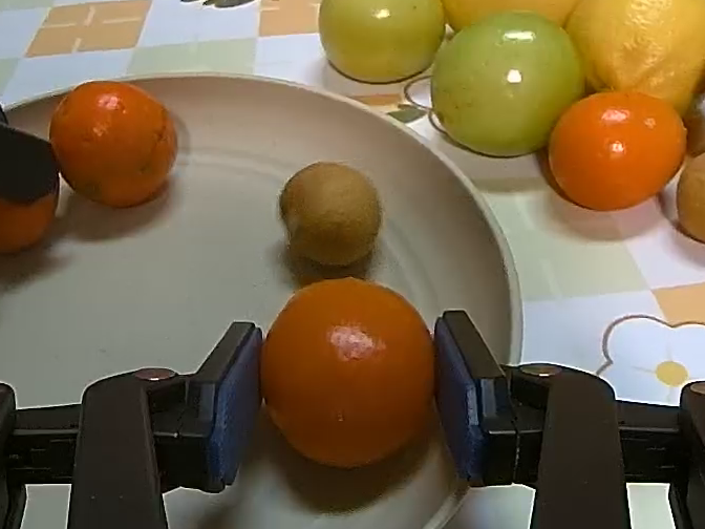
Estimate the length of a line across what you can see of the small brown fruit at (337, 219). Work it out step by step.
Physical span ≈ 2.6 cm
Edges: (281, 219), (382, 219)
Span in the image = 382 − 281 = 101 px
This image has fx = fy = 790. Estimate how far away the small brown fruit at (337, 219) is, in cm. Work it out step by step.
Distance = focal length × physical span ÷ span in the image = 790 × 2.6 ÷ 101 = 20.3 cm
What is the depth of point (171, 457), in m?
0.097
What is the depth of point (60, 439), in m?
0.084
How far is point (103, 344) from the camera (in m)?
0.191
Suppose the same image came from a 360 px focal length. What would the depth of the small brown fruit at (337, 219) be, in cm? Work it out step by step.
Distance = focal length × physical span ÷ span in the image = 360 × 2.6 ÷ 101 = 9.3 cm
